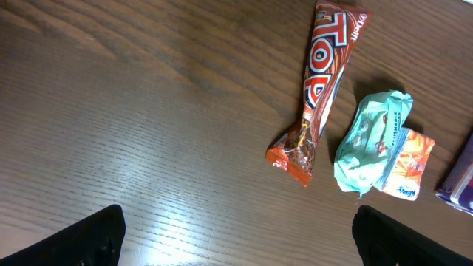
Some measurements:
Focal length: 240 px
### Is the teal packet at pixel (x=365, y=150) positioned to the left or right of the gripper in this frame?
Right

### How far in front of the end effector tip, along its axis, is the purple package, in cm?
16.5 cm

### Along the line the hand is pointing, how far ahead of the fingertips does the teal packet at pixel (x=365, y=150) lie, in cm?
14.2 cm

### Does reaching the purple package mean moving the hand left or right?
Right

